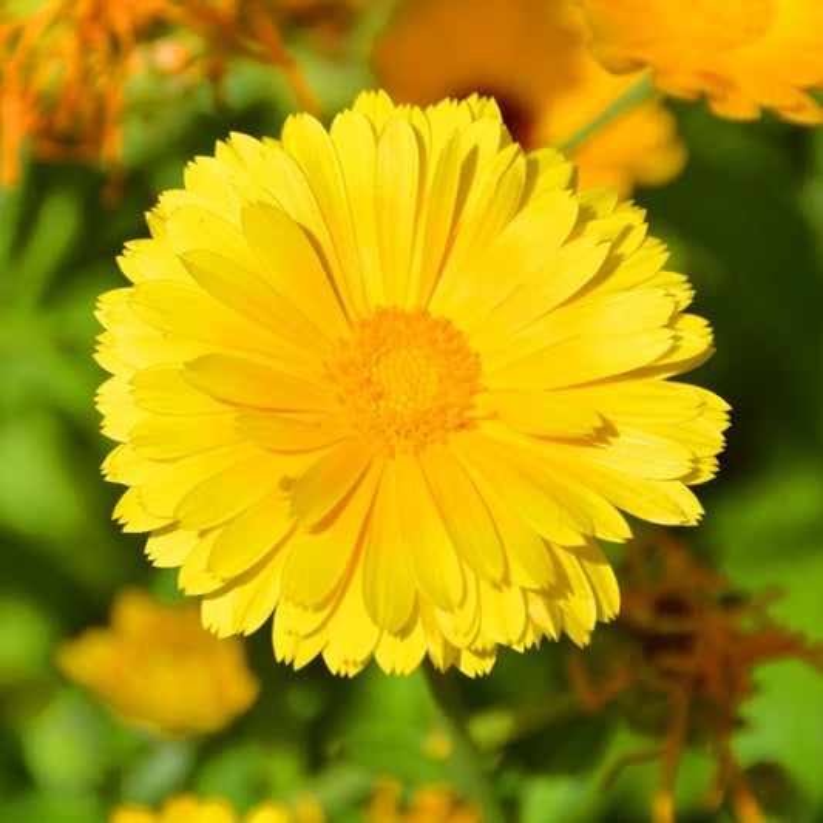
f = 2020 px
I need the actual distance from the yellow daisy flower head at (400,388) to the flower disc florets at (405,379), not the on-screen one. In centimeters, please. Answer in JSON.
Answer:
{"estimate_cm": 0.1}
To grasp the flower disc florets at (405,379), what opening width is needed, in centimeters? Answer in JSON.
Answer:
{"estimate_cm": 1.6}
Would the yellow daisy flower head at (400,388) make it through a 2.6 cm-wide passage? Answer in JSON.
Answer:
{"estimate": false}
